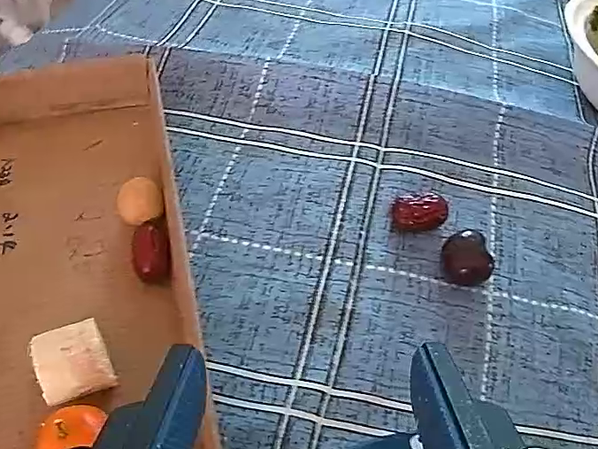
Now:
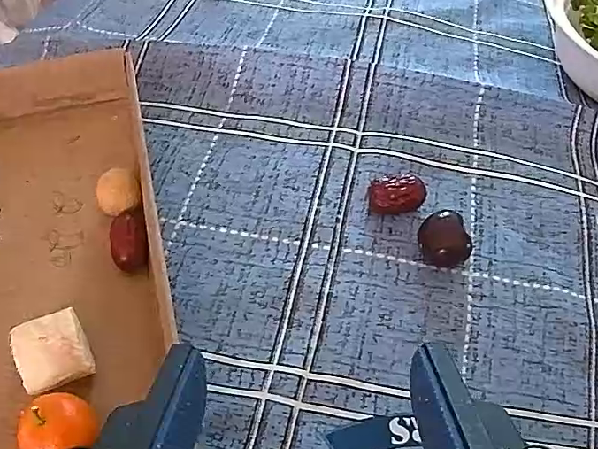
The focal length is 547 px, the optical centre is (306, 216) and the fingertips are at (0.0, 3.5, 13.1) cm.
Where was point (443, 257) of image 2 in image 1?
[465, 276]
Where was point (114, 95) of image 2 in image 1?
[135, 101]
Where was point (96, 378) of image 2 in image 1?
[117, 390]
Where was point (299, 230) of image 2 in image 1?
[322, 245]
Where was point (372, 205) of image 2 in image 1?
[395, 222]
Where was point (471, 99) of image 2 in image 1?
[491, 118]
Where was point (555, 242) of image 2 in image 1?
[572, 263]
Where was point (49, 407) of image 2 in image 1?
[71, 421]
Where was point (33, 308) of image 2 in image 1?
[53, 318]
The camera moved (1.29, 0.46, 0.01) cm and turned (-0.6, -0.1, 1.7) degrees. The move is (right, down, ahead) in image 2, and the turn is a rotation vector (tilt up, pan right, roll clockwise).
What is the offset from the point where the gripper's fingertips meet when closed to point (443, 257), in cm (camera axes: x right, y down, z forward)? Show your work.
Match in image 1: (465, 276)
Lens distortion: too large to triangulate
Depth by eye: about 26.4 cm
Right of the camera: about 6.8 cm
Down from the camera: about 2.0 cm
From the fingertips = (right, down, depth) - fingertips = (6.8, 2.0, 26.4) - (0.0, 3.5, 13.1) = (6.8, -1.5, 13.3) cm
If I closed now, would that point be between the fingertips? no
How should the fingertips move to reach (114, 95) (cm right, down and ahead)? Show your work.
Match in image 1: (135, 101)
Lens distortion: too large to triangulate
Depth by eye: about 33.2 cm
Right of the camera: about -12.4 cm
Down from the camera: about -7.8 cm
From the fingertips = (right, down, depth) - fingertips = (-12.4, -7.8, 33.2) - (0.0, 3.5, 13.1) = (-12.4, -11.3, 20.1) cm
If I closed now, would that point be between the fingertips? no
